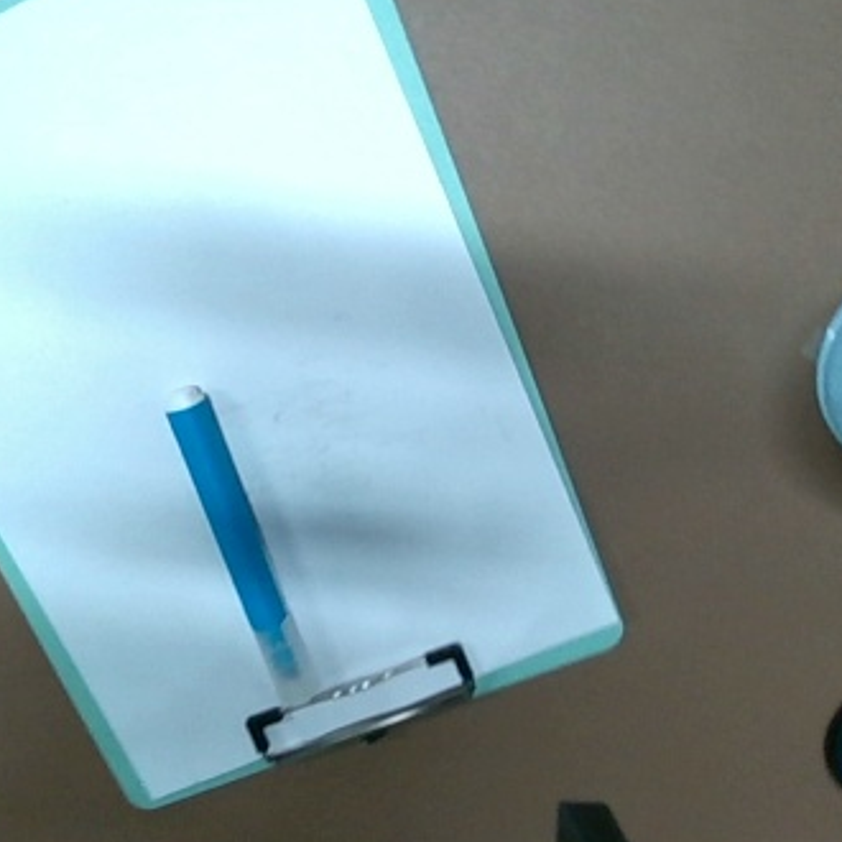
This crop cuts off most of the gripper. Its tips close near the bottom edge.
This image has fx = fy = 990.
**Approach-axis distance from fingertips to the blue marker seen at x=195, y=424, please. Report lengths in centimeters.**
around 20.6 cm

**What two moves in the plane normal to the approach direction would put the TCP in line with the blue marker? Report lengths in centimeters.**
4.0 cm to the left, 5.2 cm up

